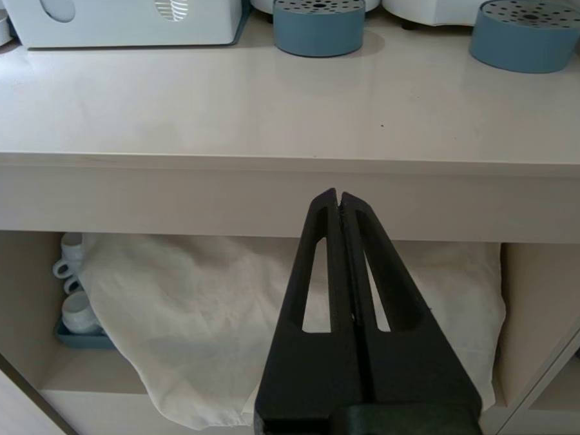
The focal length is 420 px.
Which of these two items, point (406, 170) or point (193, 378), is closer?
point (406, 170)

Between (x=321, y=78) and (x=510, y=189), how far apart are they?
23.4cm

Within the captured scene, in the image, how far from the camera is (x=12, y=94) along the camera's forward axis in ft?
1.518

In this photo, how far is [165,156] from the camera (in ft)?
1.202

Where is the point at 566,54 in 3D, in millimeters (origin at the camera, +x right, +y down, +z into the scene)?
(316, -186, 470)

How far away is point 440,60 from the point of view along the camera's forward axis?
0.511 metres

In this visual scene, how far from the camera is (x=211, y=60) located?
1.705 ft

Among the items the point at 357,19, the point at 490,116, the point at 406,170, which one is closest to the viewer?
the point at 406,170

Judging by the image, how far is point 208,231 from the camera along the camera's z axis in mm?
430

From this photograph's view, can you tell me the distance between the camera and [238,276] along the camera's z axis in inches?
25.79

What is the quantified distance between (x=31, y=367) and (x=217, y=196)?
1.812 feet

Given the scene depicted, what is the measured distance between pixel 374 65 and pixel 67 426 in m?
0.850

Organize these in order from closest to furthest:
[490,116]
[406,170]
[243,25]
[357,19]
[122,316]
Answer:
[406,170]
[490,116]
[357,19]
[243,25]
[122,316]

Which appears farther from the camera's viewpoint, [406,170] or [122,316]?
[122,316]

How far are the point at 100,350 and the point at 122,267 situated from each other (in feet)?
0.624

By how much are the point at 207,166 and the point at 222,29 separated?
0.255 meters

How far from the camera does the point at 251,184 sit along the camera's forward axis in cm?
38.1

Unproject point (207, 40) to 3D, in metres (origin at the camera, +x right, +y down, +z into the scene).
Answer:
(-0.106, -0.227, 0.546)

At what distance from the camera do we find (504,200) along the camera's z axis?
37.4cm

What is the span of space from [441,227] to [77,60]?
1.551 ft

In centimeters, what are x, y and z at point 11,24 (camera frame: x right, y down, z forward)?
(-36.7, -25.6, 56.8)

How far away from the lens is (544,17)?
1.583 feet
